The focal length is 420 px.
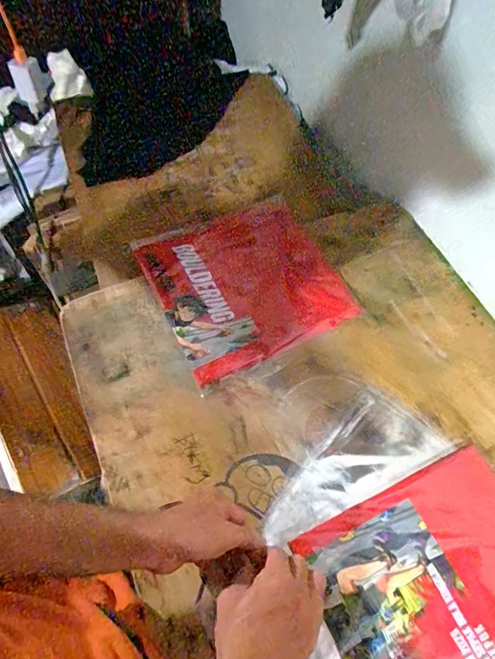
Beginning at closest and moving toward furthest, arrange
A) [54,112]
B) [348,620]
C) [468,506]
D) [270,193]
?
[348,620] < [468,506] < [270,193] < [54,112]

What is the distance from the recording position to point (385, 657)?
0.43 meters

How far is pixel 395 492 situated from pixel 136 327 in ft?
1.32

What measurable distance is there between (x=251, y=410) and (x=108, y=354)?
21.3 cm

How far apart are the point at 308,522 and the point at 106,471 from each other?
25.0cm

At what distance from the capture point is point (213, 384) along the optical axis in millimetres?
571

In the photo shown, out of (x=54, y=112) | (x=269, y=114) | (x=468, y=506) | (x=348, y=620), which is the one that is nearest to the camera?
(x=348, y=620)

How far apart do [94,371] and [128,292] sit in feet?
0.43

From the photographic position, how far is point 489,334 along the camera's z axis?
647 millimetres

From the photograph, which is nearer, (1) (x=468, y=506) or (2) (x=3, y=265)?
(1) (x=468, y=506)

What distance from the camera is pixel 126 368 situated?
0.58 m

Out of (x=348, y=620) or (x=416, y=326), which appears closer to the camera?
(x=348, y=620)

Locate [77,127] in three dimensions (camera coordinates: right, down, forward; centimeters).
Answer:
(-34.5, -40.9, 85.8)

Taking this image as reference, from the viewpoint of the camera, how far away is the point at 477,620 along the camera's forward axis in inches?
17.48

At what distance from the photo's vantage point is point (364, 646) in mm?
430

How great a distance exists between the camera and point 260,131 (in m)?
1.06

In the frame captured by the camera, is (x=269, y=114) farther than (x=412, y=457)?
Yes

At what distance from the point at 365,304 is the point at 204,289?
24.6 cm

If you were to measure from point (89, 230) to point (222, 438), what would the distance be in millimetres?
522

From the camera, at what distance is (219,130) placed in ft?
2.84

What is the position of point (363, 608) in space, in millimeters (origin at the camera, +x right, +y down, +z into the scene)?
(122, 294, 446)

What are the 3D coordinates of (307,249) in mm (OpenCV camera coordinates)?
(97, -130, 684)

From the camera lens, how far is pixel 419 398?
1.905ft
